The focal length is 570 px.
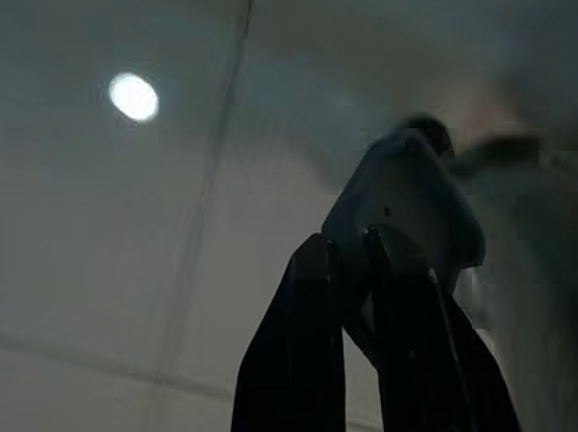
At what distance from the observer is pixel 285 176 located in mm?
633

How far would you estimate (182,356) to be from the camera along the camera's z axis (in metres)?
0.706

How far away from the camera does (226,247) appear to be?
661 mm

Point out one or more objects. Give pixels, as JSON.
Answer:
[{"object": "tiled floor", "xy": [55, 6]}]

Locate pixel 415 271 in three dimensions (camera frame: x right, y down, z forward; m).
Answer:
(0.020, 0.009, 0.090)

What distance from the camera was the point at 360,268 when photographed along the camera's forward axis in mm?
108

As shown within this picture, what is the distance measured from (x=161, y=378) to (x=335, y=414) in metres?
0.687

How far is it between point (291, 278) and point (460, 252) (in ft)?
0.189

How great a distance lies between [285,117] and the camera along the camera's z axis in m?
0.615

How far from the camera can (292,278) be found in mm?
91

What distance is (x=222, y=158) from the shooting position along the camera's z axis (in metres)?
0.629

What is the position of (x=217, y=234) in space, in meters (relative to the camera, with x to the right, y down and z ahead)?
(-0.082, 0.020, 0.657)

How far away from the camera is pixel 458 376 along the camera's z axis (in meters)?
0.073

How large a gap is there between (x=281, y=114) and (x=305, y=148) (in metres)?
0.045
